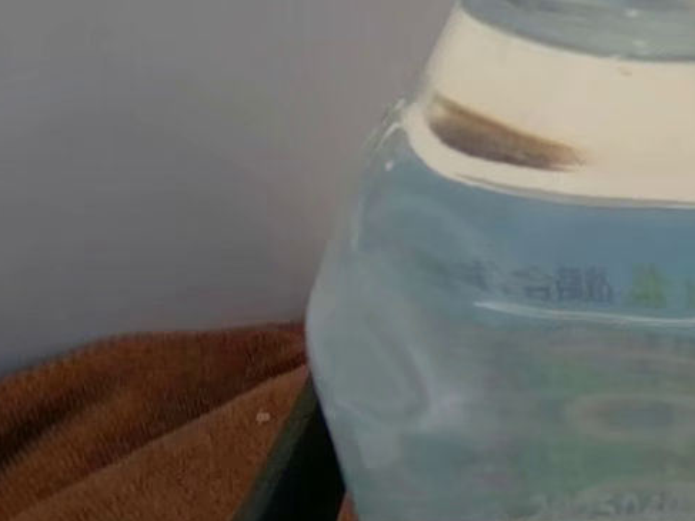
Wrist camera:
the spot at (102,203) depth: 0.220 m
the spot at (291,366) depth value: 0.246 m
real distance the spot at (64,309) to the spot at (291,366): 0.055 m
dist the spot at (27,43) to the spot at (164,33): 0.029 m
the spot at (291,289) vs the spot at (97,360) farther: The spot at (291,289)
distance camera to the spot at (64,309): 0.223 m
